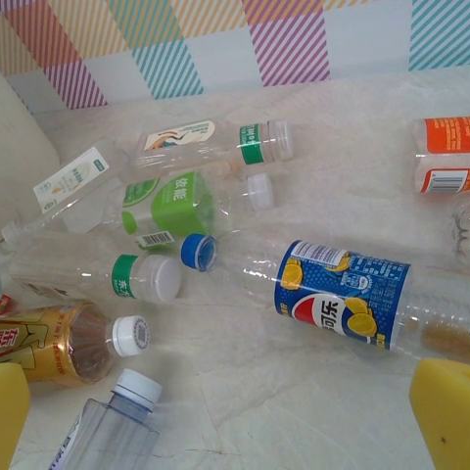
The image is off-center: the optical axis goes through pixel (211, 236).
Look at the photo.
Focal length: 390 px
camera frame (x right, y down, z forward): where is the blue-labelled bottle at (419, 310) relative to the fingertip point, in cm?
(11.8, 0.8, 12.6)
